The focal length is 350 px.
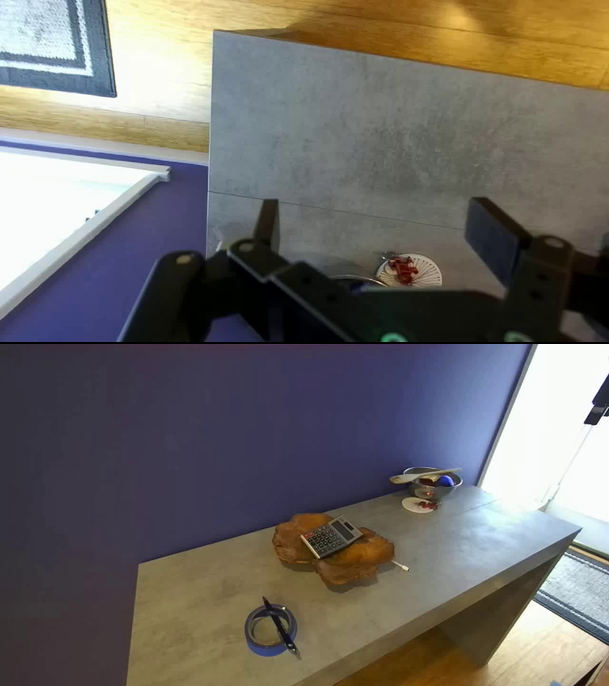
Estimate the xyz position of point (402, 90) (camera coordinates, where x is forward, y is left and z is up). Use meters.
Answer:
(0.439, -0.121, 0.104)

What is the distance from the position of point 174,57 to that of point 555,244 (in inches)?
42.26

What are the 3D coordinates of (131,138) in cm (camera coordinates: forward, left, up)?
(112.2, 56.0, 10.8)

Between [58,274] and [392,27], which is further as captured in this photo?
[392,27]

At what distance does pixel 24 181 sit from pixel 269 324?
3.759ft

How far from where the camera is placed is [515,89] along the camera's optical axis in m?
0.43

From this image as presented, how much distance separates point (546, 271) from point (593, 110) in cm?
45.9

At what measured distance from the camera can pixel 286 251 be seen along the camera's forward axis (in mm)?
546

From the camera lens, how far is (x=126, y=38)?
1.00m

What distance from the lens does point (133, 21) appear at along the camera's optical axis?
0.98 metres

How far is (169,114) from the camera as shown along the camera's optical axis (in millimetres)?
1081

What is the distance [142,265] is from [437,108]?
58.9 cm

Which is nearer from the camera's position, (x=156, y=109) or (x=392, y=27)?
(x=392, y=27)

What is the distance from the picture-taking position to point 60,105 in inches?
42.88

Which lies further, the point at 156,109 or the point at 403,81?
the point at 156,109

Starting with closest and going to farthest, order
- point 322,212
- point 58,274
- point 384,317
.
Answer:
point 384,317, point 322,212, point 58,274

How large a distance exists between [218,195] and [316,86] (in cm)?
21.6

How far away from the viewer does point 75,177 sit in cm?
97.5

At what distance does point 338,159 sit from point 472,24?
2.395 feet

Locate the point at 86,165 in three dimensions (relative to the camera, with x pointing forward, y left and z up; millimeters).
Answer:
(961, 607, 19)

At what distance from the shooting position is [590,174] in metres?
0.47

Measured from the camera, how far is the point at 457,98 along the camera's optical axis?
17.29 inches

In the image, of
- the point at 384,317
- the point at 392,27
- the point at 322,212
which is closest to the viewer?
the point at 384,317
